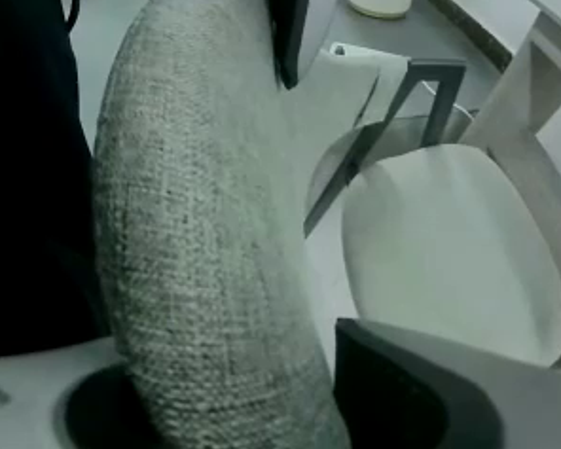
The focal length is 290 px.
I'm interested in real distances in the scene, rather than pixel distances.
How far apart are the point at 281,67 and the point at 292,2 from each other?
4.1 centimetres

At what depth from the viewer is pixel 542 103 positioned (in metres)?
0.561

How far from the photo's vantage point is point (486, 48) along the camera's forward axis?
843 mm

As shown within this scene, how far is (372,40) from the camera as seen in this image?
2.949 feet

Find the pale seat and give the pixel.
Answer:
(457, 245)

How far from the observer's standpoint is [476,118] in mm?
596

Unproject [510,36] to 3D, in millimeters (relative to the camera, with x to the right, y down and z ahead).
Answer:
(858, -655, 731)

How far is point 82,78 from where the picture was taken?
34.32 inches

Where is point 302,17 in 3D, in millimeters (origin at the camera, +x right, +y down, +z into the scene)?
(12, -115, 134)

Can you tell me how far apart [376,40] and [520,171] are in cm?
68.0

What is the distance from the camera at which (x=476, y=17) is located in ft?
2.769

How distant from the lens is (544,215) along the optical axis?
0.625m

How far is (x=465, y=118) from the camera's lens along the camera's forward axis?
2.461 feet

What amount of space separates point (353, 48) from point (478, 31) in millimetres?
593
